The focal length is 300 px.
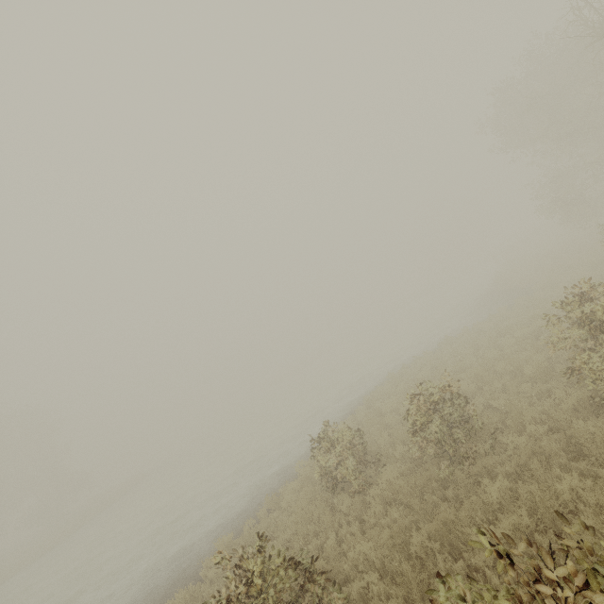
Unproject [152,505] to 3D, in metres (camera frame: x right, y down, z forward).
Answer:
(-11.82, 16.07, 23.86)

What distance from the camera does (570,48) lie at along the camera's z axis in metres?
20.1

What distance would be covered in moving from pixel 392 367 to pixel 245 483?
12.3 m

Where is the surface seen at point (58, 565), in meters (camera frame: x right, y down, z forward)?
(-17.94, 19.39, 22.20)

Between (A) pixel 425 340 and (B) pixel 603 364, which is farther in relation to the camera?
(A) pixel 425 340

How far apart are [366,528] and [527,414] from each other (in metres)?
4.74

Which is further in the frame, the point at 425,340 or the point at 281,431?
the point at 425,340

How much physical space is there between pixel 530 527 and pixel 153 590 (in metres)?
12.6

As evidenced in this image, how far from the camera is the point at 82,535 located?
90.0ft

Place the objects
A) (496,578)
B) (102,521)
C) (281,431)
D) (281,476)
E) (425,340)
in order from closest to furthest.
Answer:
(496,578)
(281,476)
(281,431)
(425,340)
(102,521)

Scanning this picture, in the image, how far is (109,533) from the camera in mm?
22766

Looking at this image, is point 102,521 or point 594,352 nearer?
point 594,352

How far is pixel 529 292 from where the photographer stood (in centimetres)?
2034

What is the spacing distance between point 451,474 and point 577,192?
85.4ft

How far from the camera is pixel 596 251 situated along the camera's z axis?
18.1m

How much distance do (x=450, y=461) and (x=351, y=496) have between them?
10.9 feet

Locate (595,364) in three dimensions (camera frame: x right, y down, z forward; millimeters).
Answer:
(6054, 1292, 6219)

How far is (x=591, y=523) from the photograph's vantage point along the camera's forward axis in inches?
173

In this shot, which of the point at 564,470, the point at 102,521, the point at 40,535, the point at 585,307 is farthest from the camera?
the point at 40,535

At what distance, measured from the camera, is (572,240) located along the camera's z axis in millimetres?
27484
